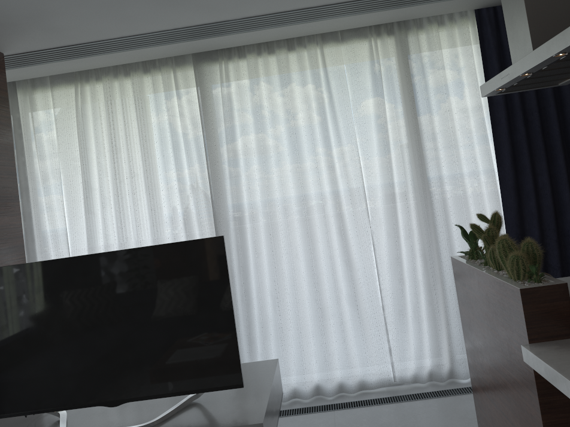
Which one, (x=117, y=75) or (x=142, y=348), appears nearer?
(x=142, y=348)

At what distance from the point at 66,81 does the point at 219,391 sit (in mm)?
2564

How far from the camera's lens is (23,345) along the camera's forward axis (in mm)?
2582

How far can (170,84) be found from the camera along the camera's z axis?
12.6 feet

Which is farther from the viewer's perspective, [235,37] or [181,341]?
[235,37]

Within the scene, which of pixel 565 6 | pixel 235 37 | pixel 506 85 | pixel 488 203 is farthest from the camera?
pixel 488 203

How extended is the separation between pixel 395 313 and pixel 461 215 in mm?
833

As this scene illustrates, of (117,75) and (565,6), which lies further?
(117,75)

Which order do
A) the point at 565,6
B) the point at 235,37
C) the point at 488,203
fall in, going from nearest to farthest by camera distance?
1. the point at 565,6
2. the point at 235,37
3. the point at 488,203

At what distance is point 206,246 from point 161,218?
1.50 meters

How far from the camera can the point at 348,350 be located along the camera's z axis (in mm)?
3810

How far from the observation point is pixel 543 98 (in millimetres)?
3640

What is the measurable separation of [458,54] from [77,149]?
290 centimetres

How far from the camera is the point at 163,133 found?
153 inches

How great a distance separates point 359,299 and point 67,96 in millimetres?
2617

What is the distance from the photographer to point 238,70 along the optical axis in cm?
380

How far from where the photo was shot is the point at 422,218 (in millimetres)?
3743

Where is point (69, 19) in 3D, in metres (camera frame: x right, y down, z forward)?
(-1.17, -1.06, 2.80)

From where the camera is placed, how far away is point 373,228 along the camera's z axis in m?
3.77

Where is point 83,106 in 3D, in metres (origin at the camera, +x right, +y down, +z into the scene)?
(-1.49, -0.79, 3.87)

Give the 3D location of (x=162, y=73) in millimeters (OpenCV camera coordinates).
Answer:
(-903, -1033, 3827)

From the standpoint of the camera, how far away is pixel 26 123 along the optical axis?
3908mm

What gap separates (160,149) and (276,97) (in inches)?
37.5
